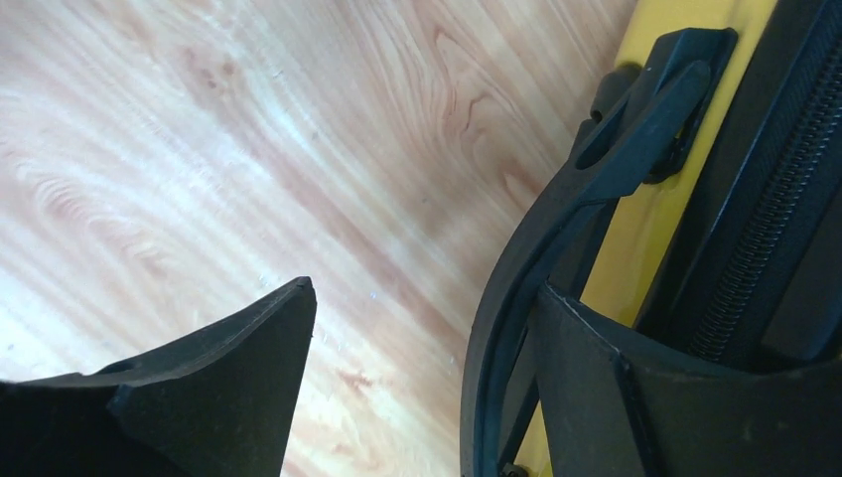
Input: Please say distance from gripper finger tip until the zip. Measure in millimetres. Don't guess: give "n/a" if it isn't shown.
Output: 108 mm
